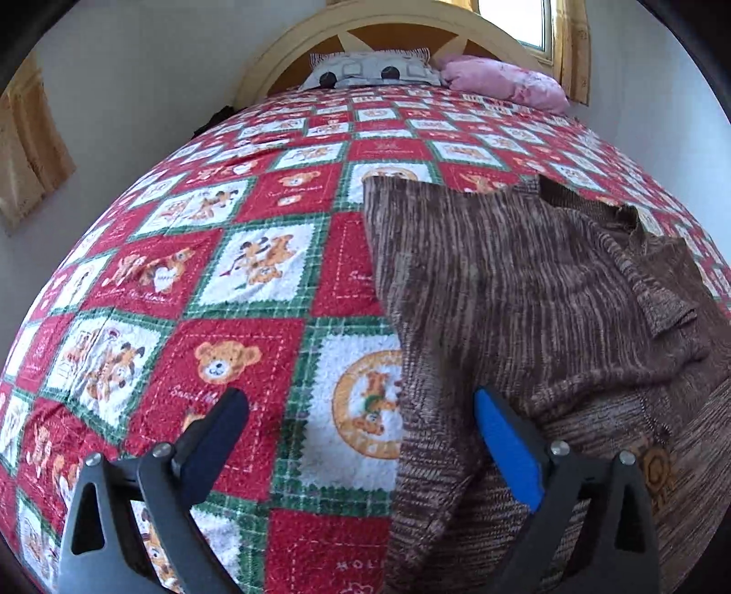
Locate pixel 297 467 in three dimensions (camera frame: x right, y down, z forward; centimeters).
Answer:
(-2.4, 6.2, 9.8)

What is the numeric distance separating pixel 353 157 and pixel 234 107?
5.014ft

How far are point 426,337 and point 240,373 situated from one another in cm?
9.0

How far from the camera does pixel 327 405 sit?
4.53 inches

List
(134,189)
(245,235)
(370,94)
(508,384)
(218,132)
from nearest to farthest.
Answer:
(508,384) < (245,235) < (134,189) < (218,132) < (370,94)

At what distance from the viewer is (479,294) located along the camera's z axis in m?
0.14

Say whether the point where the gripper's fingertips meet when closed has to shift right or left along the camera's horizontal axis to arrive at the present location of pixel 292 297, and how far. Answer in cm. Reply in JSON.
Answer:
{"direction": "left", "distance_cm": 3.7}

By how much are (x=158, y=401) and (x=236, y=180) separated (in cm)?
26.4

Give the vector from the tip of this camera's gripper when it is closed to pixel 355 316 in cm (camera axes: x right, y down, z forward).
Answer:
(-0.1, -3.2, 1.3)

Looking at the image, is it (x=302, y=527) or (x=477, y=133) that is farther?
(x=477, y=133)

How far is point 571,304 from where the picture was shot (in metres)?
0.13

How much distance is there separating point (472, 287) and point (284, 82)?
1.61 meters

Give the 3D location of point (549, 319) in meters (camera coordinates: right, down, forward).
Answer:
(0.105, 0.004, 0.128)

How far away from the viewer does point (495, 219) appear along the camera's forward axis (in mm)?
172

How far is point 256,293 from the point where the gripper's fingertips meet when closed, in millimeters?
82

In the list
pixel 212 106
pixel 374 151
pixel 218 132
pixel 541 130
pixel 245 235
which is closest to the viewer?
pixel 245 235

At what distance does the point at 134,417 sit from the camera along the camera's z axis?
10.9 centimetres

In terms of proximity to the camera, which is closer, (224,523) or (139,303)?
(224,523)

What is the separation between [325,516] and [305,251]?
152 millimetres

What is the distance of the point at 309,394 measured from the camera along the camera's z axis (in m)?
0.12

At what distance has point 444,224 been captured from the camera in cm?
17.0

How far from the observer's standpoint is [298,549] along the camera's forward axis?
0.248 ft

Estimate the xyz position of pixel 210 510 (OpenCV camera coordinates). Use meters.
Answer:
(-0.062, 0.084, 0.084)

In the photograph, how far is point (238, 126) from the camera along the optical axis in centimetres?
56.0

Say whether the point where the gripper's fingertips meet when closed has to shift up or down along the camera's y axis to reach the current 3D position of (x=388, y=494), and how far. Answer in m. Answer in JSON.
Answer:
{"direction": "down", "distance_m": 0.035}

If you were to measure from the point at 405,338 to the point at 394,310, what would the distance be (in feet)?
0.06

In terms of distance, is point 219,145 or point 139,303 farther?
point 219,145
